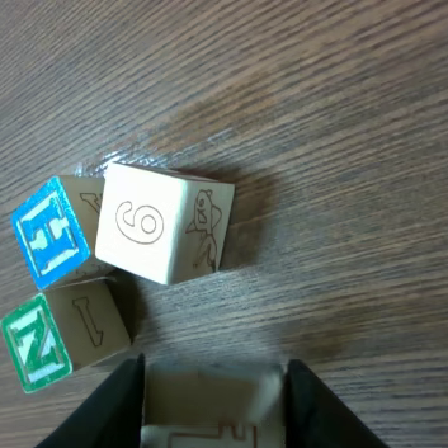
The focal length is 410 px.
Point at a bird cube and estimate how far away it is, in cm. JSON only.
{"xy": [165, 207], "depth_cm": 11.3}
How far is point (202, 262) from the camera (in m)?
0.129
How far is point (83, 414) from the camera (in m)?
0.066
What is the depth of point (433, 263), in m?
0.108
